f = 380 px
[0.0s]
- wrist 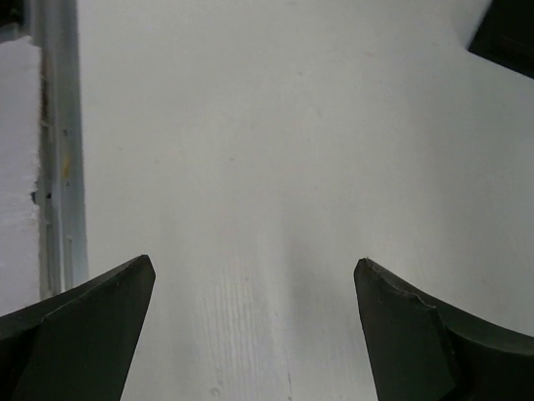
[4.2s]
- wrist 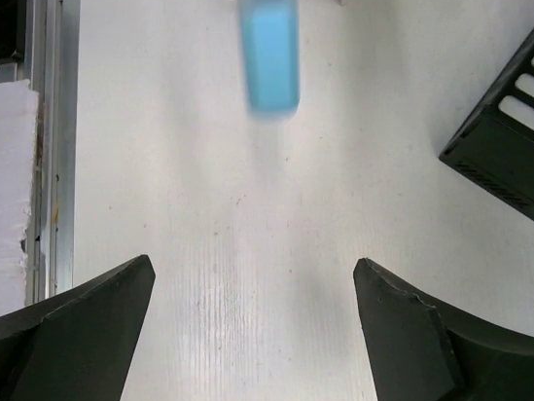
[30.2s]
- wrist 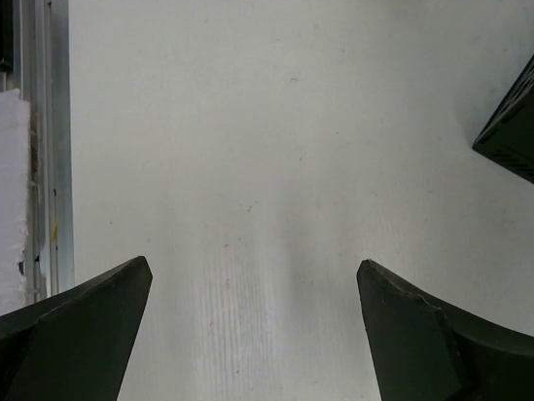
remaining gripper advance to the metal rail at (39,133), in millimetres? 207
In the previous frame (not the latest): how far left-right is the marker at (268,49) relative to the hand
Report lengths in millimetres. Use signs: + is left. -6
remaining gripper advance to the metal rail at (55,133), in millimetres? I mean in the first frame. 214
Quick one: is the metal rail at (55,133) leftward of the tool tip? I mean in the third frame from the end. yes
